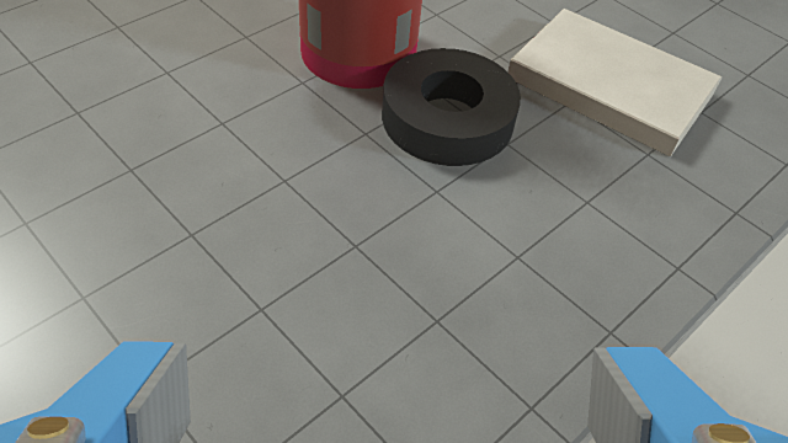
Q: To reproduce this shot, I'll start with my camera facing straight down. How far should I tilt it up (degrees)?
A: 40
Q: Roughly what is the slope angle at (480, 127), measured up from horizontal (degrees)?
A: 0
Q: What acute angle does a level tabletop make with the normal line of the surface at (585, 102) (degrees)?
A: 1
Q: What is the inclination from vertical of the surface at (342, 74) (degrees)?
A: 0
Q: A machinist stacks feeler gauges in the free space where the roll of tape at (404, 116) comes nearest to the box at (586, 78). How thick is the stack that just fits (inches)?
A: 0.6
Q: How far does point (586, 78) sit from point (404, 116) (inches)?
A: 4.3
